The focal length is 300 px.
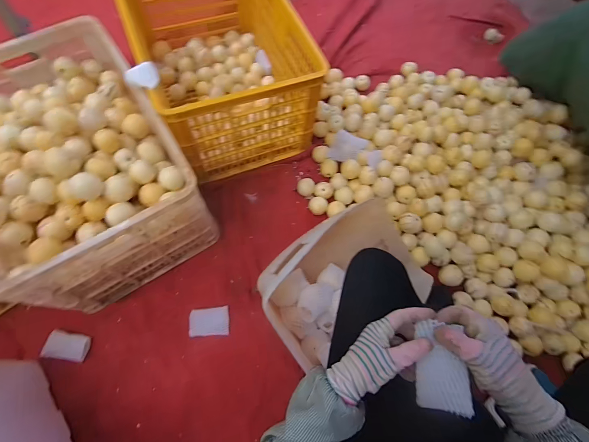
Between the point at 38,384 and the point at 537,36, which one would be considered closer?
the point at 38,384

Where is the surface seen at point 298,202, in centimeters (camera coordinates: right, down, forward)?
(1.3, -5.9, 94.5)

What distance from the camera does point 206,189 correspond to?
909mm

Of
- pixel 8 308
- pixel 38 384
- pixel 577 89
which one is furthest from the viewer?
pixel 577 89

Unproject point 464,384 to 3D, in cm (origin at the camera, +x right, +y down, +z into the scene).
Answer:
(19.8, 19.0, 34.9)

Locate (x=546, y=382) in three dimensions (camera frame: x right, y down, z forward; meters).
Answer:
(0.615, 0.394, 0.732)

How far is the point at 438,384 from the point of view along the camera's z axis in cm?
35.5

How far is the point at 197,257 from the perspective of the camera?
0.881 meters

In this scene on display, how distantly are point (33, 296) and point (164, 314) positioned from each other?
0.302 metres

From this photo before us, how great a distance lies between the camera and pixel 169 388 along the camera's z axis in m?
0.762

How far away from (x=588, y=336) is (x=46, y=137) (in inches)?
55.34

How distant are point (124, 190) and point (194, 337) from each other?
0.417 metres

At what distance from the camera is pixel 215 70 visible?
3.559 ft

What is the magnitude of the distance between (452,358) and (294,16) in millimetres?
855

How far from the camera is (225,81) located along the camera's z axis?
105.1cm

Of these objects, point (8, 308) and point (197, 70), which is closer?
point (8, 308)

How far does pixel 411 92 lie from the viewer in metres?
1.150

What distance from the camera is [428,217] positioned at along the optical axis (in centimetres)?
89.7

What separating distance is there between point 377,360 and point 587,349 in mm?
803

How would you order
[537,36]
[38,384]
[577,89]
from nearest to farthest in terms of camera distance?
1. [38,384]
2. [577,89]
3. [537,36]

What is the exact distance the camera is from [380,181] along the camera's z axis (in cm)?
91.8

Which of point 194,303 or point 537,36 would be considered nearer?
point 194,303

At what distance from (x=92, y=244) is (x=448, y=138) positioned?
1.050 m
